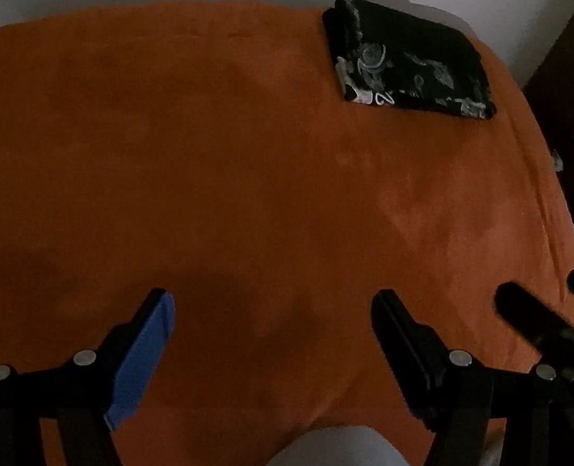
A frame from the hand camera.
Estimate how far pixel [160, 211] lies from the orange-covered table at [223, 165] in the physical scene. 4.2 in
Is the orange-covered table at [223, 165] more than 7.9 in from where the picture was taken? yes
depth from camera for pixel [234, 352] 13.3 in
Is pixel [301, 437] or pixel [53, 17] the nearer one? pixel [301, 437]
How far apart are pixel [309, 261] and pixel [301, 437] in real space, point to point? 8.2 in
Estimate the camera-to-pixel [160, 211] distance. 15.3 in
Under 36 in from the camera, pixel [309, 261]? yes
